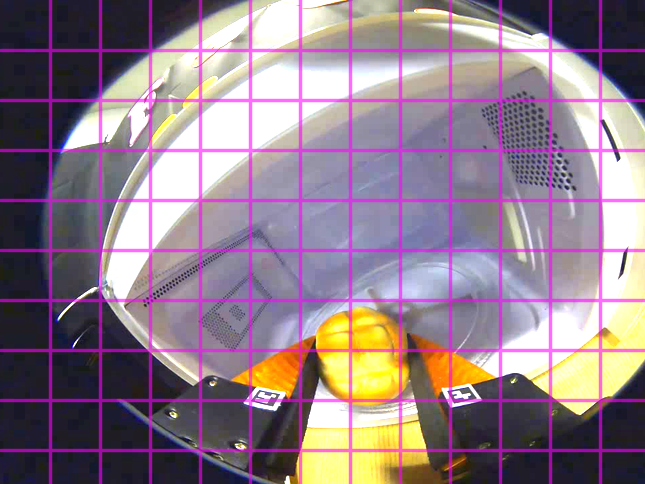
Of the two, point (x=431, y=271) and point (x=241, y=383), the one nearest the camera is point (x=241, y=383).
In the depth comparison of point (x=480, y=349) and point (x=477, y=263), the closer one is point (x=480, y=349).
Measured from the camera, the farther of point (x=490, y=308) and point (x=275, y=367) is point (x=490, y=308).
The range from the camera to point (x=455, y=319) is 145mm.
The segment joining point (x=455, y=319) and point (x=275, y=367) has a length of 143mm.
